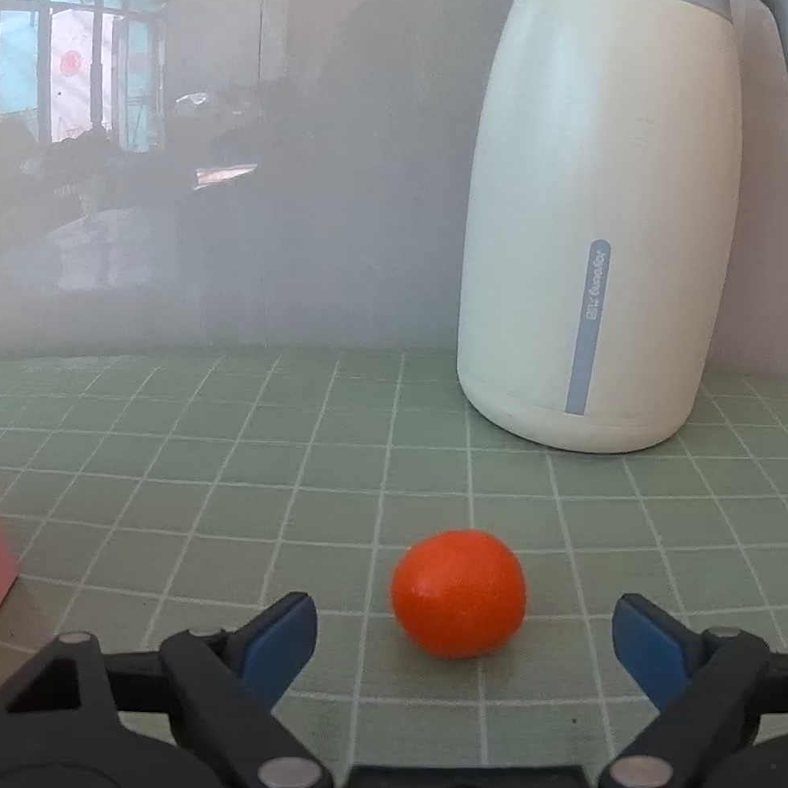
Going straight to the white thermos jug from the tangerine near (x=457, y=591), does the wrist move toward the image's left or right side?
=> right
After the wrist spins the camera half a turn around its viewing axis, where would the tangerine near (x=457, y=591) be relative to the white thermos jug: left or right?
=> right
